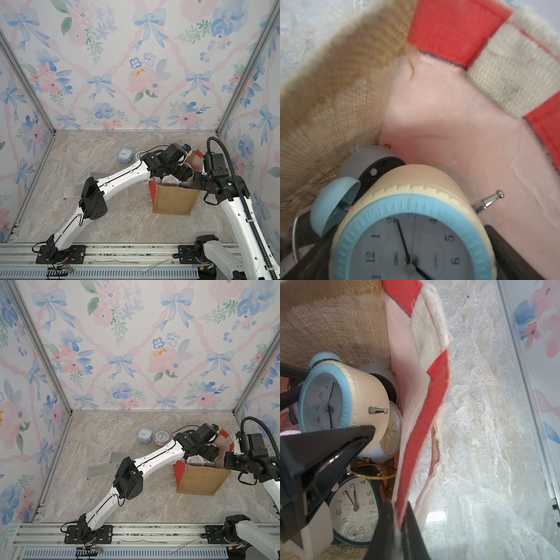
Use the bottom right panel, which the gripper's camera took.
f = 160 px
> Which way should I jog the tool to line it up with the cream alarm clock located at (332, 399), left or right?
left
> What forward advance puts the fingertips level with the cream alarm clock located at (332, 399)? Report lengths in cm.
8.5
